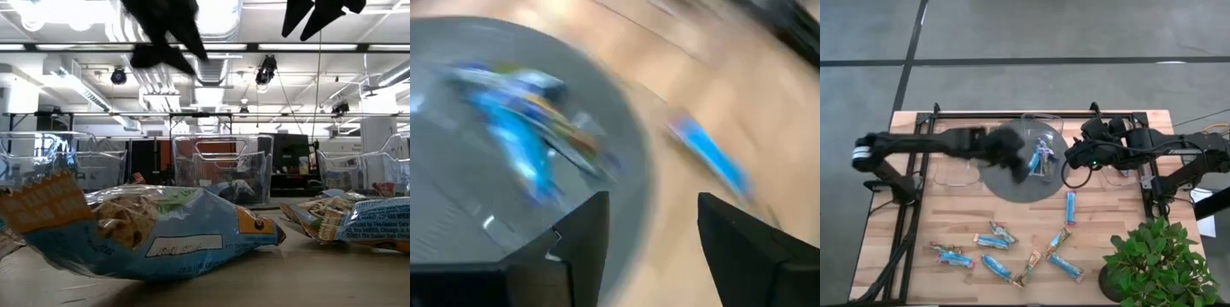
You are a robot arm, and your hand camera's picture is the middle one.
**which of the bars @ 522,143 and the spot at 598,50 does the camera see from farther away
Options: the spot at 598,50 | the bars @ 522,143**
the spot at 598,50

**What's the distance from my viewpoint to the spot at 808,162?
Options: 11.5 inches | 16.0 inches | 22.5 inches | 8.2 inches**
16.0 inches

**Find the distance between the spot at 804,92 and the camera.
Options: 17.7 inches | 67.7 inches | 132.5 inches | 34.6 inches**
17.7 inches

